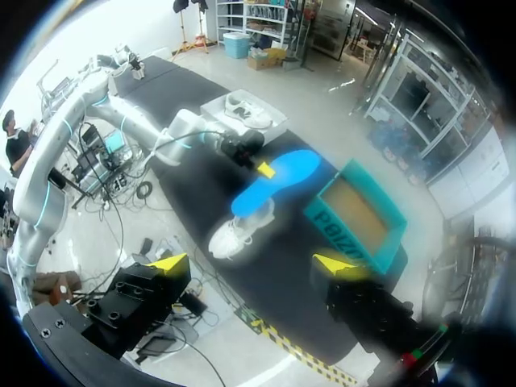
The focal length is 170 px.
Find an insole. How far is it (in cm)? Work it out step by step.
Location: (296, 165)
Edge pixels: (231, 207), (315, 153)
Size in pixels = √((315 − 231)² + (207 − 153)²) = 100 px
Physical size ≈ 25.3 cm
Depth = focal length × physical size / size in pixels = 170 × 25.3 / 100 = 43.0 cm
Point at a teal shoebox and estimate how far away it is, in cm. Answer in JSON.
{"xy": [351, 211], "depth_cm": 67.5}
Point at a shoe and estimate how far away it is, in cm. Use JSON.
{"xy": [251, 114], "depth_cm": 80.9}
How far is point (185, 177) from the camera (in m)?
0.719
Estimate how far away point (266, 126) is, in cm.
82.2
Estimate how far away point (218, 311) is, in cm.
102.2
